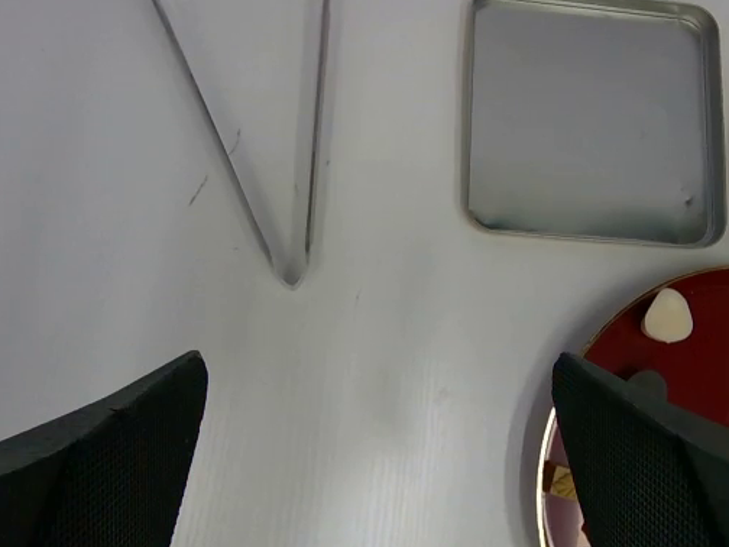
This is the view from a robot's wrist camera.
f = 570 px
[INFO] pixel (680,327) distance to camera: 35.6 cm
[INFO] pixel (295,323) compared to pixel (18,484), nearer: pixel (18,484)
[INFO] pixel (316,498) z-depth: 34.8 cm
